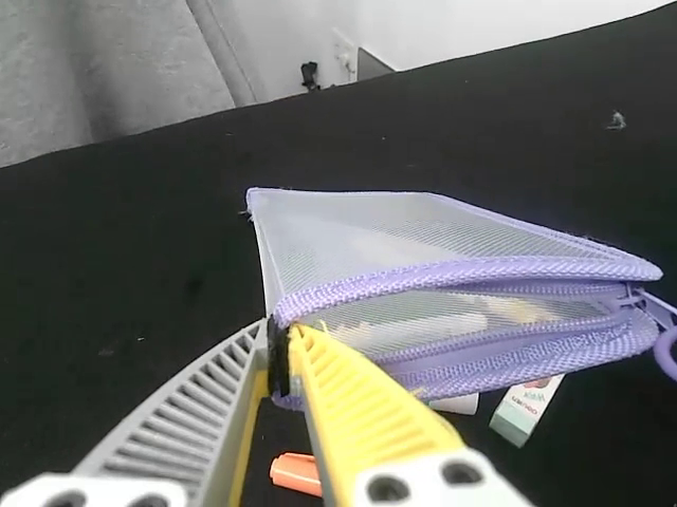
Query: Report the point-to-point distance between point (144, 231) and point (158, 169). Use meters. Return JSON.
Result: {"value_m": 0.054}
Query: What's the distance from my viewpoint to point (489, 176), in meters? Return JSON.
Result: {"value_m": 0.375}
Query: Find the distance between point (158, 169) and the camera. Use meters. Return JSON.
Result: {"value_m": 0.362}
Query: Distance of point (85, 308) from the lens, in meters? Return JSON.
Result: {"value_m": 0.298}
